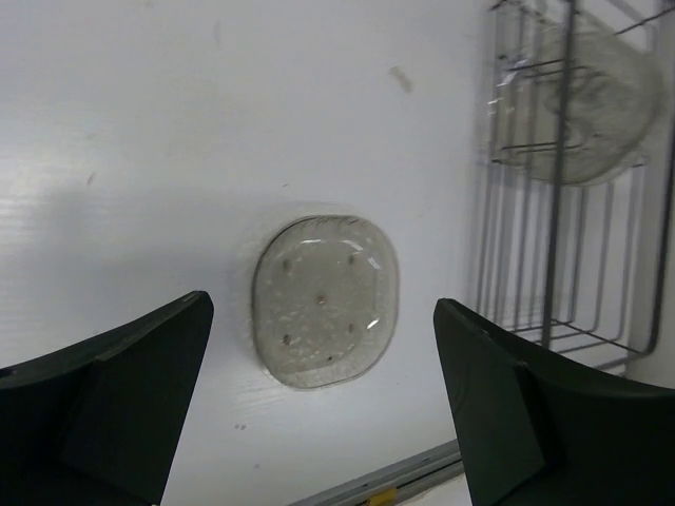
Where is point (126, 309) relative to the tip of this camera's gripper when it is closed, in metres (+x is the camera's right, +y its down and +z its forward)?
(-0.134, 0.018, 0.123)

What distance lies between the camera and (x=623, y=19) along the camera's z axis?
607 millimetres

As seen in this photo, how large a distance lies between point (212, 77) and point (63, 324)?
0.624 ft

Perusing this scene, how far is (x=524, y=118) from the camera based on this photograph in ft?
1.394

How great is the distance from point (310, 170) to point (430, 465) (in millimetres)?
347

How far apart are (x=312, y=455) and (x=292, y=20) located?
14.35 inches

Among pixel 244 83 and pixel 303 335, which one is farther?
pixel 303 335

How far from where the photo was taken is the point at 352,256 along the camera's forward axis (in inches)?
14.58

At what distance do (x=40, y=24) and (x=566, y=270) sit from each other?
0.607m

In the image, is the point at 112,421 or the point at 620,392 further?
the point at 112,421

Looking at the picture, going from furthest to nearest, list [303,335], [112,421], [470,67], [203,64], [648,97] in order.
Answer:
[470,67] → [648,97] → [303,335] → [203,64] → [112,421]

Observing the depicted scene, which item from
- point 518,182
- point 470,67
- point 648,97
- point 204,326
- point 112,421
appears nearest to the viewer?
point 112,421

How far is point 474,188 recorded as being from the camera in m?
0.453

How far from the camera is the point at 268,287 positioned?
0.328m

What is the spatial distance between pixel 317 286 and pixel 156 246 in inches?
5.23

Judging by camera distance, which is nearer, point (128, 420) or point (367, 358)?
point (128, 420)

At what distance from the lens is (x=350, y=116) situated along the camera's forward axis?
35.7 centimetres

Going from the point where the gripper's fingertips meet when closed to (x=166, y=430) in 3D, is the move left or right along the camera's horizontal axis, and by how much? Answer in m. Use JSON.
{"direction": "left", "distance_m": 0.042}

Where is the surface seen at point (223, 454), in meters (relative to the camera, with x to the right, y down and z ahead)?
(-0.089, 0.154, 0.320)

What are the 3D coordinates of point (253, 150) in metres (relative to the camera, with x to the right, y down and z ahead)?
(-0.063, -0.080, 0.312)

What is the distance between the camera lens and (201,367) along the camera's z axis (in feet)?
0.999

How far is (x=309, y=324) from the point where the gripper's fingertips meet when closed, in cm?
20.8

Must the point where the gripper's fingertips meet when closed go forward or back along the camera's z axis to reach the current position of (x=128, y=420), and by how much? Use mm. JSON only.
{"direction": "back", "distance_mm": 56}

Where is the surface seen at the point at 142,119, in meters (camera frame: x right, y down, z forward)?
(-0.127, -0.090, 0.268)

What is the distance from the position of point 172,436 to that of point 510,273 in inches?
18.16

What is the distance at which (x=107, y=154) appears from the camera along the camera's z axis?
0.849ft

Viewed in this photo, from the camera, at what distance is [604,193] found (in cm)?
61.8
